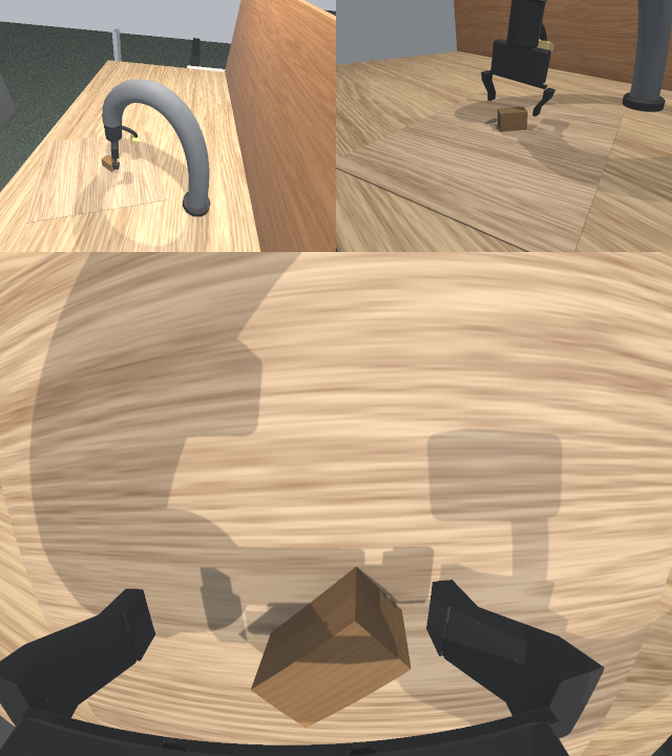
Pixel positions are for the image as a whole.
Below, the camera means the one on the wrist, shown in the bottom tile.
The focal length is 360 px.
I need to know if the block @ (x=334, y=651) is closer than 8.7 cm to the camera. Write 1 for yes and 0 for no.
0
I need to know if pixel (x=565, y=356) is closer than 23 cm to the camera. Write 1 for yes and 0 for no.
1
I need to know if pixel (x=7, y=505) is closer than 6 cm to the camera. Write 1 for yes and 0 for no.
0
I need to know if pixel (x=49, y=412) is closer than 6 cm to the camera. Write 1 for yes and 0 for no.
0
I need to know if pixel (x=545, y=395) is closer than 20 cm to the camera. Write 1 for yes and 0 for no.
1
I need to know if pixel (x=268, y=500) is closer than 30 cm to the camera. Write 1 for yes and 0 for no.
1
